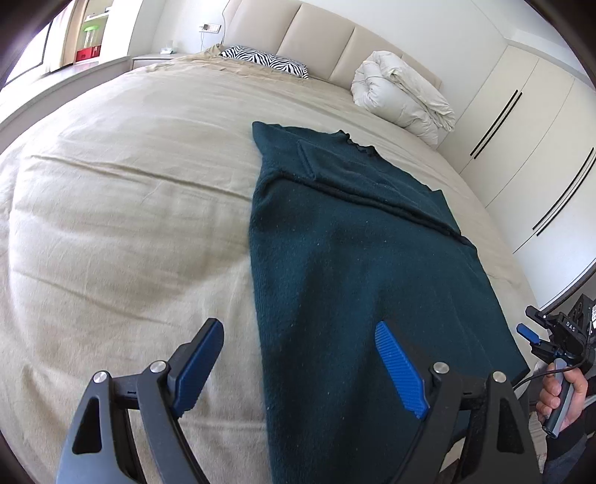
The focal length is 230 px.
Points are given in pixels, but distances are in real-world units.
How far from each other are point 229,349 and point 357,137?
605 mm

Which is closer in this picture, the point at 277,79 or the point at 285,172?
the point at 285,172

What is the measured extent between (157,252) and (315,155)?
26.2cm

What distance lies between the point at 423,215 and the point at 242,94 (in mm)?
499

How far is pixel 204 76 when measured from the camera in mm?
489

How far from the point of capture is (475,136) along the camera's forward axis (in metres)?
1.524

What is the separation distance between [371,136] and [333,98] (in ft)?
1.719

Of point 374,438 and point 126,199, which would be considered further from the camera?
point 126,199

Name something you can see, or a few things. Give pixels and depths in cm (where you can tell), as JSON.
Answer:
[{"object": "dark teal knit sweater", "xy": [335, 242], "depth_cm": 23.4}, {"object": "rolled white duvet", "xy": [402, 97], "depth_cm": 98.9}, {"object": "beige bed", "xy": [130, 185], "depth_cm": 17.0}, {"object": "padded headboard", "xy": [317, 33]}, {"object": "zebra-print pillow", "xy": [268, 61], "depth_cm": 105.4}]

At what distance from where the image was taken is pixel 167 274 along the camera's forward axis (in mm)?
145

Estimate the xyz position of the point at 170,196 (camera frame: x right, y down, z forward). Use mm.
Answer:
(-120, -58, 185)

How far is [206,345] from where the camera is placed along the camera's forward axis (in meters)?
0.090

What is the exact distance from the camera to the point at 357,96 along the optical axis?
1192 mm

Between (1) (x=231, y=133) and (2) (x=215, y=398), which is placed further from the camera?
(1) (x=231, y=133)

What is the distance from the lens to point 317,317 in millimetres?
172

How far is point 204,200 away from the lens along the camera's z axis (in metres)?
0.199

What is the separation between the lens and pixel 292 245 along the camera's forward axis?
0.208m

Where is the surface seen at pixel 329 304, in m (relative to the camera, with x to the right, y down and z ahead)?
(0.026, 0.039, 0.185)
